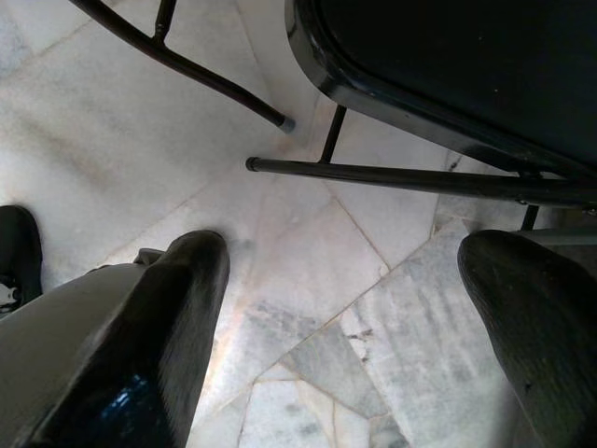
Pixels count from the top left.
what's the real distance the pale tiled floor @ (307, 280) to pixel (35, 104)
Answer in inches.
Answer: 20.1 inches.
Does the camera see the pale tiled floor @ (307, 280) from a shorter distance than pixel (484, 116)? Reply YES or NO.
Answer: NO.
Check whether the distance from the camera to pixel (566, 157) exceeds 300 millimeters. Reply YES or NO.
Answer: NO.
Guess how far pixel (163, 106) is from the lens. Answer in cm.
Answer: 60.0 centimeters.
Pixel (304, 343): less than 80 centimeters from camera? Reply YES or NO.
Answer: YES.
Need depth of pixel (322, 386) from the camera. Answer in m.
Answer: 0.648 meters.
